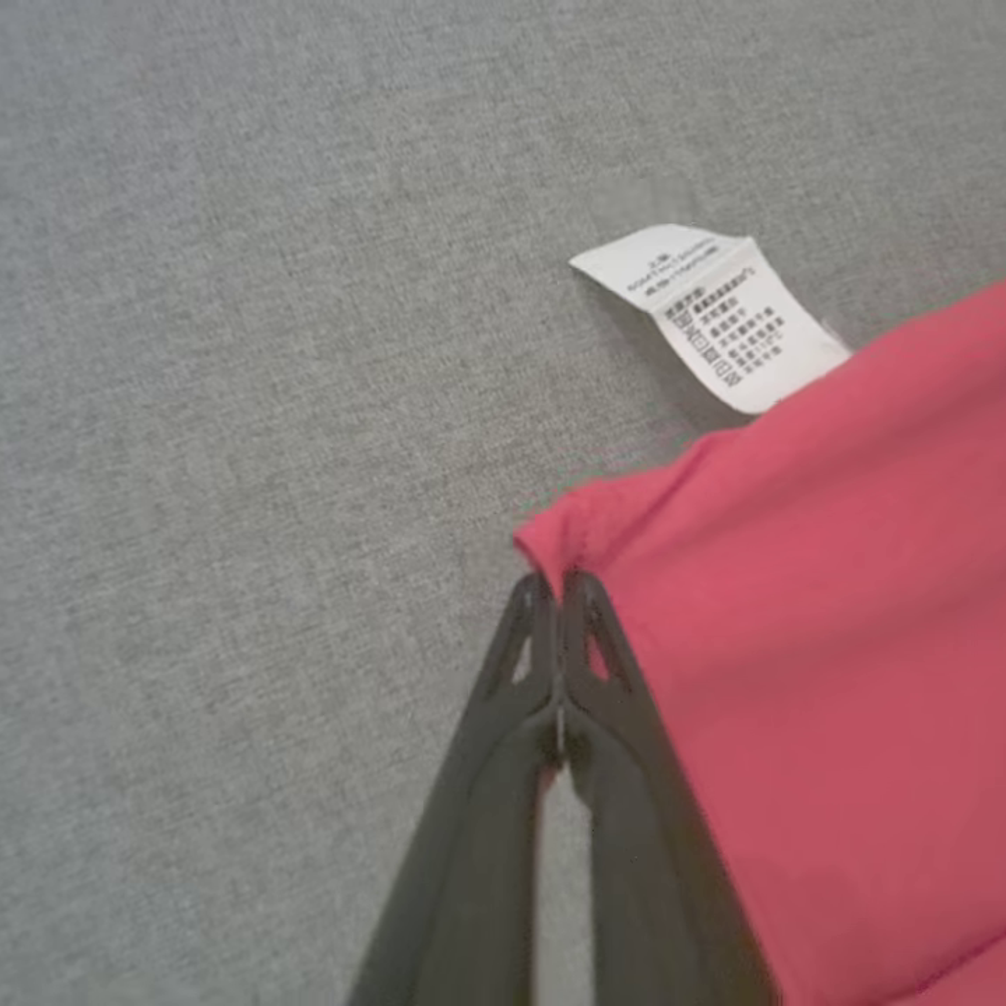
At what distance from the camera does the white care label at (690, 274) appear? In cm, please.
The white care label at (690, 274) appears at a camera distance of 15.0 centimeters.
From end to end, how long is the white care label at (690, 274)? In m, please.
In the real world, the longest dimension of the white care label at (690, 274) is about 0.052 meters.
